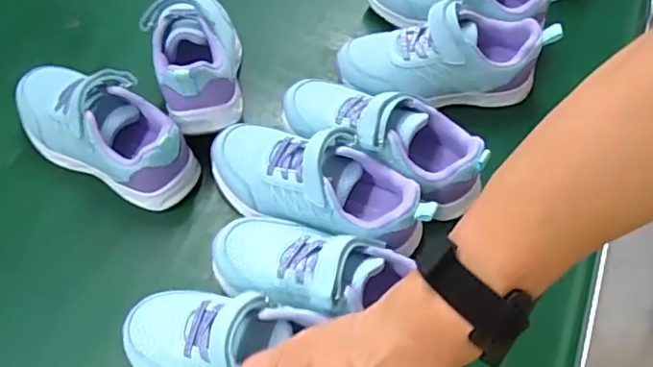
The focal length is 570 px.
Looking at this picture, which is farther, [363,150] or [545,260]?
[363,150]

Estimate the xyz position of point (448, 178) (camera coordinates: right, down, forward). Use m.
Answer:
(0.095, -0.004, 0.439)

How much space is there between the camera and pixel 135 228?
1.641 feet

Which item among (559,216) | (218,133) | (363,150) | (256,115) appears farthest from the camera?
(256,115)

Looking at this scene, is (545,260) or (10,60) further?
(10,60)

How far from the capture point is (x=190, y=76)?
1.481 ft

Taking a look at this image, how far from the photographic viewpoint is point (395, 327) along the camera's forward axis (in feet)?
0.97

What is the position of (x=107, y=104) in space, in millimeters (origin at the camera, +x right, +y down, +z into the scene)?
(-188, -68, 485)

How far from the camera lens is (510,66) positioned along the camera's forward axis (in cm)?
51.2

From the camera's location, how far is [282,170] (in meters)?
0.45

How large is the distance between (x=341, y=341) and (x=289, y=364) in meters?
0.03

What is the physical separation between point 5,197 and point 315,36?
0.34 metres

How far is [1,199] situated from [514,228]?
17.46 inches

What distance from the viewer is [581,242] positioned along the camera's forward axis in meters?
0.27

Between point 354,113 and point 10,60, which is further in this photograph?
point 10,60

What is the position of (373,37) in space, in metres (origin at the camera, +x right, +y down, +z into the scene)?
(0.044, -0.139, 0.540)

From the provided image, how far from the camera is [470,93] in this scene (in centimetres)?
53.3

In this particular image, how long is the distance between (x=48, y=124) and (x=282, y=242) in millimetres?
241

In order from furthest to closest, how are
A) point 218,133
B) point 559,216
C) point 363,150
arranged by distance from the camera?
1. point 218,133
2. point 363,150
3. point 559,216

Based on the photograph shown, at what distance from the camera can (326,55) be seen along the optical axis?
0.59 m

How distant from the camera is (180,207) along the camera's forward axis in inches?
19.52

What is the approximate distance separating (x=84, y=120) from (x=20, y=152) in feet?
0.37

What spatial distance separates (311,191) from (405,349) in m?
0.17
